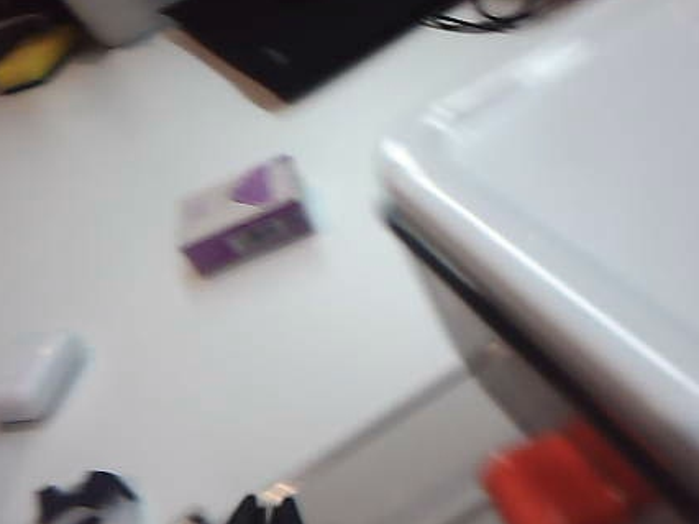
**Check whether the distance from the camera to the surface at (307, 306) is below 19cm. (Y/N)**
N

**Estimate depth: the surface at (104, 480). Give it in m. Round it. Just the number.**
0.32

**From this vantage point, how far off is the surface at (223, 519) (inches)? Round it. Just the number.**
12

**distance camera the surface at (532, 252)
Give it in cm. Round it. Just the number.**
11

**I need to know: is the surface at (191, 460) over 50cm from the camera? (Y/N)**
N

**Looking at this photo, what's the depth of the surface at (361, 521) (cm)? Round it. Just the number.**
28

